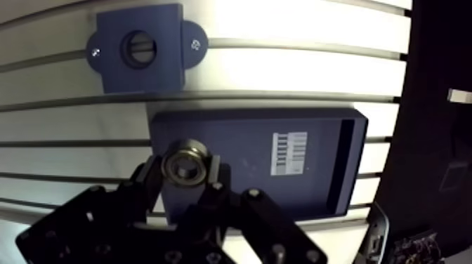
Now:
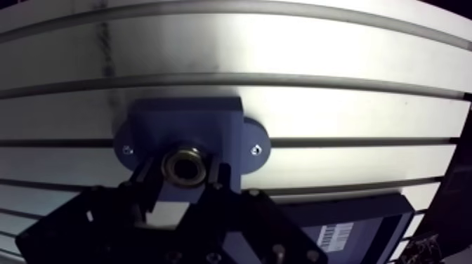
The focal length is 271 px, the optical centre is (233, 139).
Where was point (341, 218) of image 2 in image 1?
[284, 116]
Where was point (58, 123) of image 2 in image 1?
[48, 42]
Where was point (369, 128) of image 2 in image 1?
[301, 32]
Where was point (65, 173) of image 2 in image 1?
[47, 89]
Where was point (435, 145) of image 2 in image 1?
[380, 58]
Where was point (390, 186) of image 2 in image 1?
[340, 99]
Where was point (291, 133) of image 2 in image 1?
[227, 35]
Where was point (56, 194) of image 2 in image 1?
[38, 112]
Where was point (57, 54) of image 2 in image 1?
out of view
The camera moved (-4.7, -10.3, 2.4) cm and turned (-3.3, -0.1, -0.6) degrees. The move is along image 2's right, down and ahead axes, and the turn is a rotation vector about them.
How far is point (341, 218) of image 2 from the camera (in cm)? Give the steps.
Match in image 1: (284, 116)
Lens distortion: too large to triangulate
Depth by eye: about 21.5 cm
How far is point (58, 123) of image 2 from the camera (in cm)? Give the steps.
Match in image 1: (48, 42)
Lens distortion: too large to triangulate
Depth by eye: about 18.9 cm
